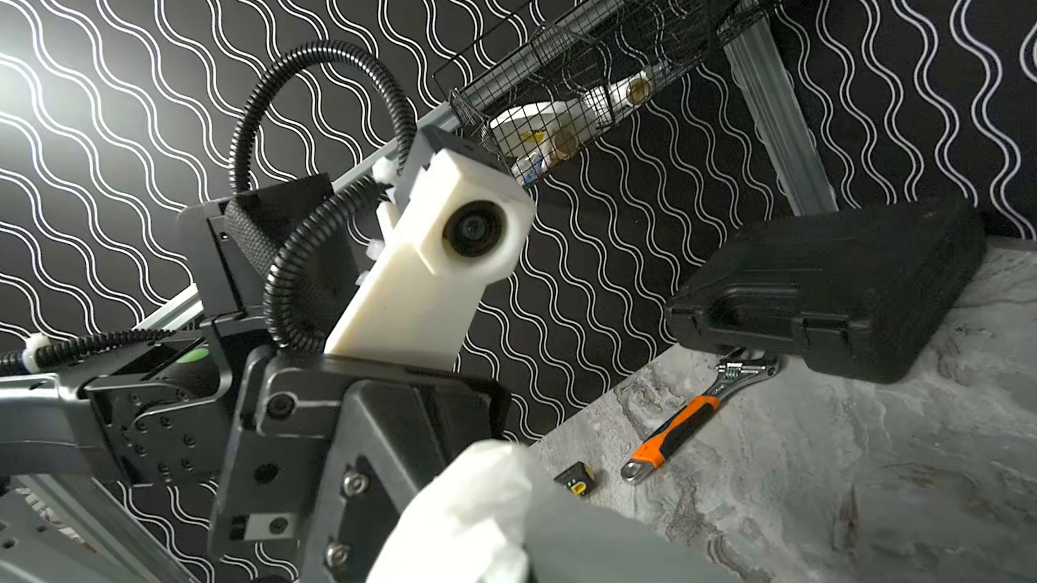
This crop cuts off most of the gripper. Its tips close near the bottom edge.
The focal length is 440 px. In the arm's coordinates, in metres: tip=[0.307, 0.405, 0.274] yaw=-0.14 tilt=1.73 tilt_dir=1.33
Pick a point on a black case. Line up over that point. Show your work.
Black case: at (841, 280)
Going straight down, the gripper lands: below the image
Offset right in the image ≈ 0.252 m
Offset up in the image ≈ 0.318 m
Image right, in the arm's axes = (cos(yaw), sin(yaw)) = (cos(-0.14), sin(-0.14)) = (0.990, -0.140)
Image up, in the arm's axes = (-sin(yaw), cos(yaw)) = (0.140, 0.990)
Move = offset right · image right + offset up · image up = 0.252 · (0.990, -0.140) + 0.318 · (0.140, 0.990) = (0.294, 0.280) m
Target = tip + move = (0.307, 0.405) + (0.294, 0.280) = (0.601, 0.685) m
Distance to move = √(0.294² + 0.280²) = 0.406 m
Already lined up (within 0.02 m)? 0.406 ≥ 0.02, so no
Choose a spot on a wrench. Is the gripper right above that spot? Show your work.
Wrench: at (692, 417)
Going straight down, the gripper lands: below the image
Offset right in the image ≈ 0.083 m
Offset up in the image ≈ 0.327 m
Image right, in the arm's axes = (cos(yaw), sin(yaw)) = (cos(-0.14), sin(-0.14)) = (0.990, -0.140)
Image up, in the arm's axes = (-sin(yaw), cos(yaw)) = (0.140, 0.990)
Move = offset right · image right + offset up · image up = 0.083 · (0.990, -0.140) + 0.327 · (0.140, 0.990) = (0.128, 0.312) m
Target = tip + move = (0.307, 0.405) + (0.128, 0.312) = (0.435, 0.717) m
Distance to move = √(0.128² + 0.312²) = 0.337 m
Lined up (within 0.02 m)? 0.337 ≥ 0.02, so no
